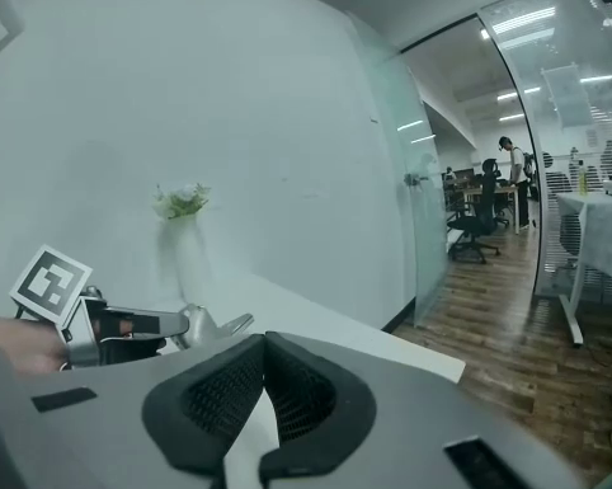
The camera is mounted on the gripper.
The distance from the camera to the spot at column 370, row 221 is 104.6 centimetres.
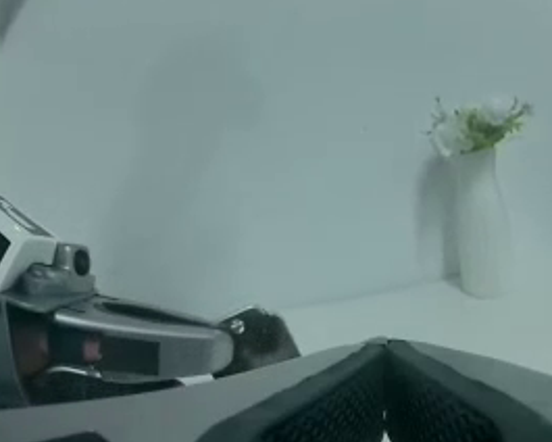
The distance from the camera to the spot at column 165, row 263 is 69.8 centimetres.
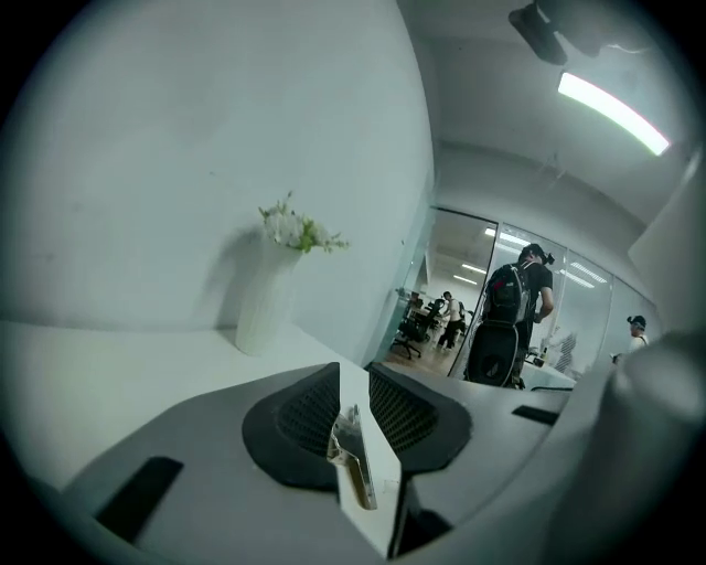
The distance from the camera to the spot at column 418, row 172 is 120.0 centimetres.
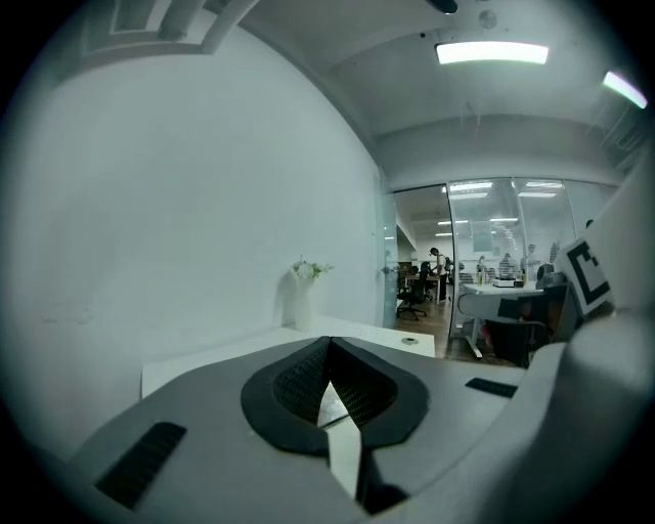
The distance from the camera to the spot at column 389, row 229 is 208.2 centimetres.
